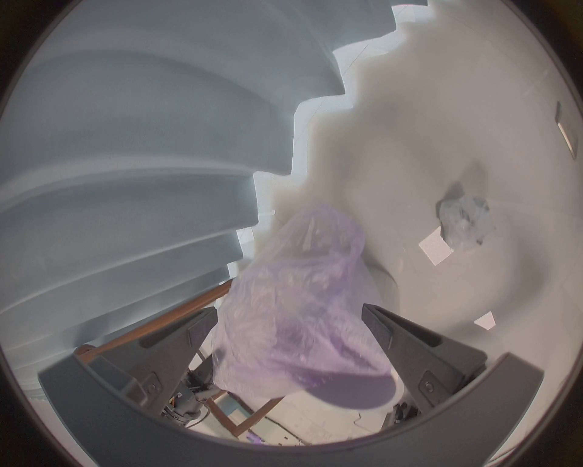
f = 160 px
Q1. Next: point x=366, y=134 or point x=186, y=289, which is closer to the camera?
A1. Point x=366, y=134.

Q2. What depth would a depth sensor at the camera report for point x=404, y=237?
A2. Approximately 11.0in.

Q3. Give me the depth of point x=196, y=136.
A3. Approximately 6.5in.

Q4. I want to know how far point x=177, y=148 is from the camera.
A4. Approximately 5.9in.

Q5. Tell me how far into the scene point x=336, y=213 sits, measured from the camera.
A5. Approximately 13.8in.

Q6. What is the depth value of point x=343, y=198?
A6. Approximately 13.3in.

